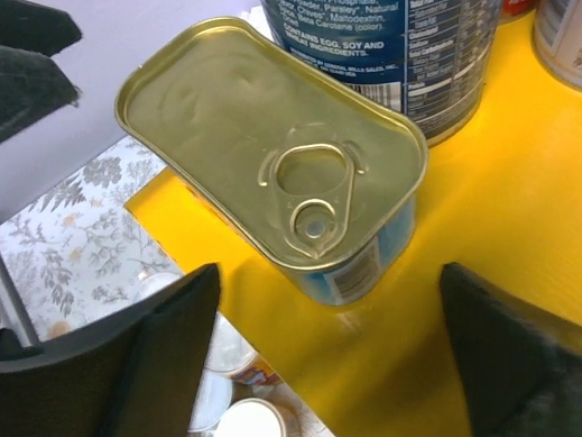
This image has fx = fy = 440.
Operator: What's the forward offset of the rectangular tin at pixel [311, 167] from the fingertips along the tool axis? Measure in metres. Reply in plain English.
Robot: Moving straight along its axis, the tool tip reaches the level of the rectangular tin at pixel [311, 167] after 0.007 metres.
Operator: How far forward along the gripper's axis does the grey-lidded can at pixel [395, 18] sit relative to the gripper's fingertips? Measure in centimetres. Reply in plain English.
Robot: The forward distance from the fingertips along the gripper's axis to the grey-lidded can at pixel [395, 18] is 3.2 centimetres.
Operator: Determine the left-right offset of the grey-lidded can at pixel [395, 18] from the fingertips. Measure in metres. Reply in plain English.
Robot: Laterally, the grey-lidded can at pixel [395, 18] lies away from the gripper tips by 0.017 metres right.
